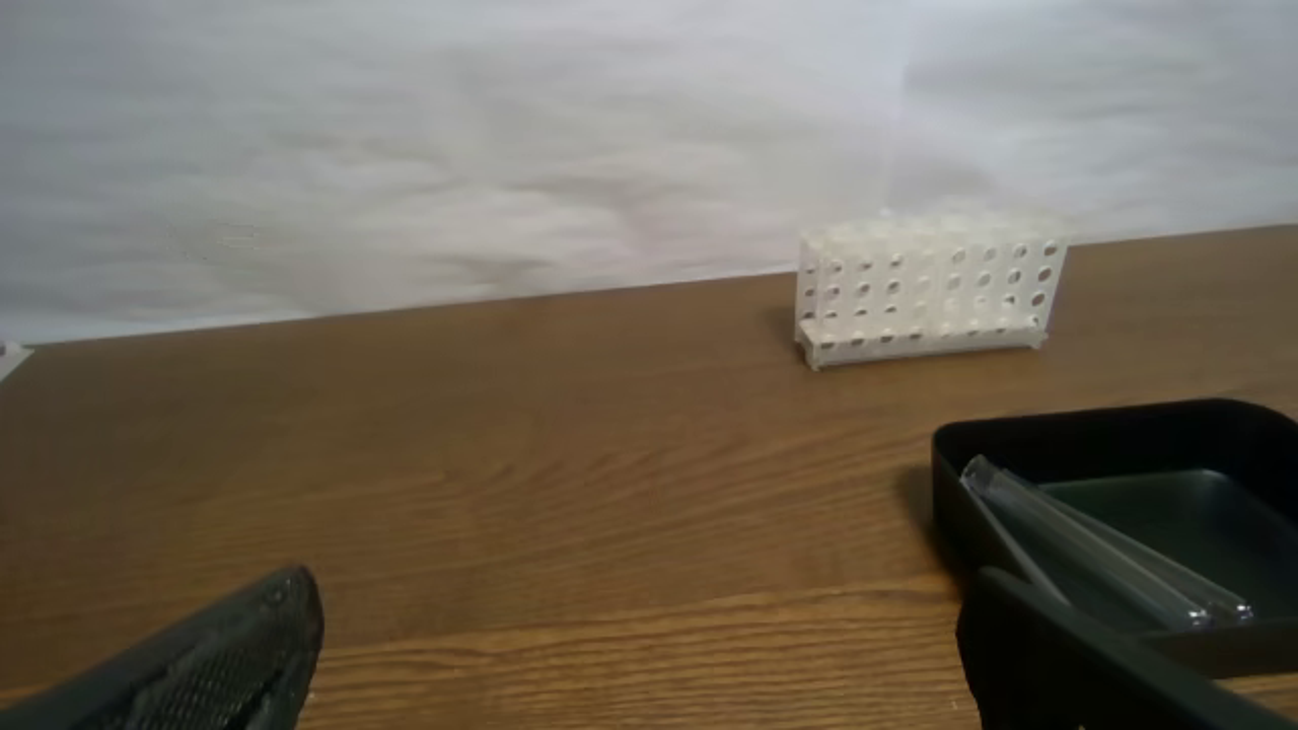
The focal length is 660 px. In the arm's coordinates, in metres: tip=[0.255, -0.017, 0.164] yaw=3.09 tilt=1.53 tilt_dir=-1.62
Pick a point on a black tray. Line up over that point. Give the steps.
Black tray: at (1179, 469)
Where the gripper would land: below the image
Gap right in the image ≈ 0.279 m
Gap up in the image ≈ 0.241 m
Image right, in the arm's axes = (cos(yaw), sin(yaw)) = (cos(3.09), sin(3.09)) = (-0.999, 0.052)
Image up, in the arm's axes = (-sin(yaw), cos(yaw)) = (-0.052, -0.999)
Move = gap right × image right + gap up × image up = 0.279 × (-0.999, 0.052) + 0.241 × (-0.052, -0.999) = (-0.291, -0.226) m
Goal = tip + move = (0.255, -0.017) + (-0.291, -0.226) = (-0.036, -0.243) m
Distance to move = √((-0.291)² + (-0.226)²) = 0.368 m
Lined up before moving (within 0.02 m)? 0.368 ≥ 0.02, so no
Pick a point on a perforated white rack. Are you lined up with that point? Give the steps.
Perforated white rack: at (921, 284)
Where the gripper would land: below the image
Gap right in the image ≈ 0.173 m
Gap up in the image ≈ 0.378 m
Image right, in the arm's axes = (cos(yaw), sin(yaw)) = (cos(3.09), sin(3.09)) = (-0.999, 0.052)
Image up, in the arm's axes = (-sin(yaw), cos(yaw)) = (-0.052, -0.999)
Move = gap right × image right + gap up × image up = 0.173 × (-0.999, 0.052) + 0.378 × (-0.052, -0.999) = (-0.192, -0.369) m
Goal = tip + move = (0.255, -0.017) + (-0.192, -0.369) = (0.063, -0.386) m
Distance to move = √((-0.192)² + (-0.369)²) = 0.416 m
Lined up (within 0.02 m)? 0.416 ≥ 0.02, so no
